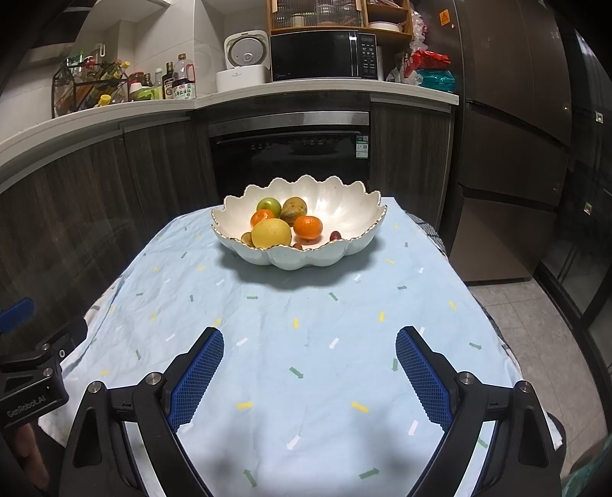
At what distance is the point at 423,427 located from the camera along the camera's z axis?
0.143 meters

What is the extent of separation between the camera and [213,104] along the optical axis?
0.654 m

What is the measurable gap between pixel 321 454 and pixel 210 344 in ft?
0.430

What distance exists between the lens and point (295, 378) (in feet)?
0.656

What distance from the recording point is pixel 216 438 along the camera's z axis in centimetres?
14.6

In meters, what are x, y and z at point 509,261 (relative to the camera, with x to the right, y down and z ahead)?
(0.989, -0.005, 0.850)

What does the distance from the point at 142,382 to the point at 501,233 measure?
3.779 feet

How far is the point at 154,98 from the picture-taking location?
0.633 m

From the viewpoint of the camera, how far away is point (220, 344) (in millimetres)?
105

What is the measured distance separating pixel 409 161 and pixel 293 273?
71.1 centimetres

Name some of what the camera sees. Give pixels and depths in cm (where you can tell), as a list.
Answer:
- white scalloped bowl (344, 214): 45.0 cm
- yellow lemon (271, 233): 33.1 cm
- light blue tablecloth (306, 325): 25.5 cm
- oven (290, 153): 78.4 cm
- green apple (268, 205): 42.6 cm
- fridge (516, 134)

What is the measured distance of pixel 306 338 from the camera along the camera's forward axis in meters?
0.241

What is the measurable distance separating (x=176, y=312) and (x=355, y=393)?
24.0 centimetres

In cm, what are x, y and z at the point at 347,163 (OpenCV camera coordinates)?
(13.8, -36.1, 79.7)

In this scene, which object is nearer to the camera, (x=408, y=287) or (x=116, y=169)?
(x=408, y=287)

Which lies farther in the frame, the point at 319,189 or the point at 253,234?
the point at 319,189

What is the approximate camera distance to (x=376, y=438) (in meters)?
0.143

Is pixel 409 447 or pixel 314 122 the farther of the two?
pixel 314 122
